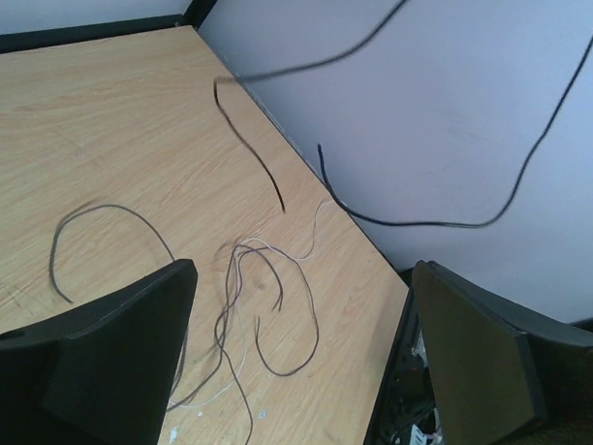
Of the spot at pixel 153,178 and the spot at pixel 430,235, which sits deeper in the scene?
The spot at pixel 430,235
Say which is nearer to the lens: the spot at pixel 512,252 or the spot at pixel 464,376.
The spot at pixel 464,376
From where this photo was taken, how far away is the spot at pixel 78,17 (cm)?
56.0 cm
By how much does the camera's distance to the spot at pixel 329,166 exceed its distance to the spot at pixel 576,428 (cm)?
77.9 cm
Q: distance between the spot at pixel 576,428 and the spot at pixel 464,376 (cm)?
3.8 cm
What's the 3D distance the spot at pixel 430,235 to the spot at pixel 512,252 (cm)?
16.4 cm
